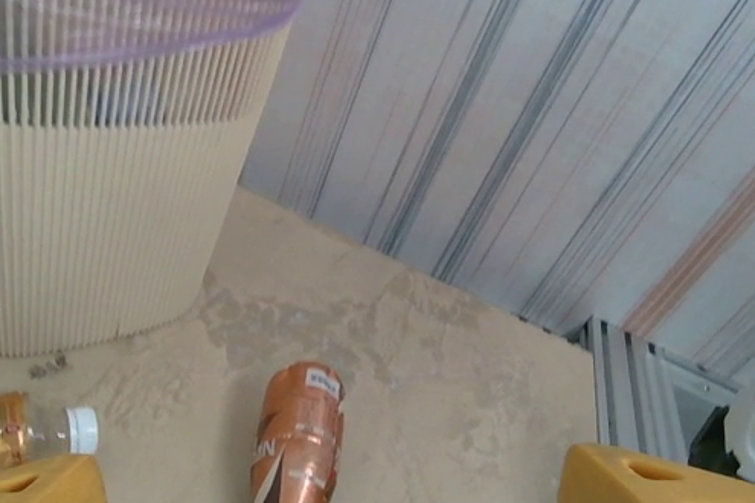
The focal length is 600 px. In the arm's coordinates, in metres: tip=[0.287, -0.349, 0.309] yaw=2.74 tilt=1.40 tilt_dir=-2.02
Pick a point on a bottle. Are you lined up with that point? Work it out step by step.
Bottle: at (302, 419)
Where the gripper would land if lowered straight down: below the image
Error right in the image ~ 0.051 m
Error up in the image ~ 0.195 m
Image right, in the arm's axes = (cos(yaw), sin(yaw)) = (cos(2.74), sin(2.74)) = (-0.920, 0.391)
Image up, in the arm's axes = (-sin(yaw), cos(yaw)) = (-0.391, -0.920)
Move = error right * image right + error up * image up = 0.051 * (-0.920, 0.391) + 0.195 * (-0.391, -0.920) = (-0.123, -0.159) m
Goal = tip + move = (0.287, -0.349) + (-0.123, -0.159) = (0.164, -0.508) m
Distance to move = sqrt((-0.123)**2 + (-0.159)**2) = 0.201 m
Lined up (within 0.02 m)? 0.201 >= 0.02, so no
